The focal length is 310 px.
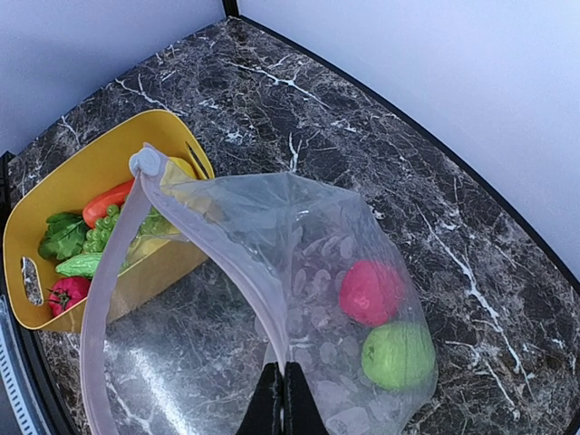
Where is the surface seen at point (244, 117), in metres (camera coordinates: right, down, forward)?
(-0.065, -0.175, 0.517)

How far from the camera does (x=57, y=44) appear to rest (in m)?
0.50

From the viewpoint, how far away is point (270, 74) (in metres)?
0.56

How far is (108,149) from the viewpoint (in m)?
0.39

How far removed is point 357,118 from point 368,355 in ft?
1.22

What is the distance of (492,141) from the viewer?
1.269 ft

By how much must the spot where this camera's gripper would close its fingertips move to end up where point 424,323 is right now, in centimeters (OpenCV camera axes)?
(17.4, 7.6, 24.4)

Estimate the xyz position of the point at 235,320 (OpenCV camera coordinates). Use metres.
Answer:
(-0.059, 0.131, 0.381)

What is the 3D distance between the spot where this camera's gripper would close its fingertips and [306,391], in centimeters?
2.1

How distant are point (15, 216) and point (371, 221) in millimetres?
510

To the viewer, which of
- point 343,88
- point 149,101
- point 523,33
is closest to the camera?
point 523,33

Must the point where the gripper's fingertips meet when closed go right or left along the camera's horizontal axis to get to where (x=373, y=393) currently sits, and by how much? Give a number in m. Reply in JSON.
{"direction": "right", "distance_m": 0.099}

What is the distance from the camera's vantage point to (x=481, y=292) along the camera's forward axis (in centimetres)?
35.0

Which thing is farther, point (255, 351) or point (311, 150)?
point (311, 150)

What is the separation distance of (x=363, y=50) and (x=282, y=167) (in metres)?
0.28

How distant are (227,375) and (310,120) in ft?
1.33

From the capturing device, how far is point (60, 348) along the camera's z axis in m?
0.36

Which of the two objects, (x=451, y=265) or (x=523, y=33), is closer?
(x=523, y=33)

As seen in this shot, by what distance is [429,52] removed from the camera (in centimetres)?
38.7

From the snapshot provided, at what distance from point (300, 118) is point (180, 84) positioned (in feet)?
0.90

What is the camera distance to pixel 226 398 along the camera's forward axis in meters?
0.33

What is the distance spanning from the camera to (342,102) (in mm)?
514

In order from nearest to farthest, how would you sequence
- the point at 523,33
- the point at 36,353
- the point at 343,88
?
the point at 523,33
the point at 36,353
the point at 343,88

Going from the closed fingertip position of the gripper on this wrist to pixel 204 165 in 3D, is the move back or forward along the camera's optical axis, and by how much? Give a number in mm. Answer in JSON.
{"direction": "forward", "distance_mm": 250}

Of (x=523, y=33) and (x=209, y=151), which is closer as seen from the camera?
(x=523, y=33)

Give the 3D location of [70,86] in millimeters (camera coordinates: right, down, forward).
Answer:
(-515, -321, 589)

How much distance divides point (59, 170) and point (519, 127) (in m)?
0.65
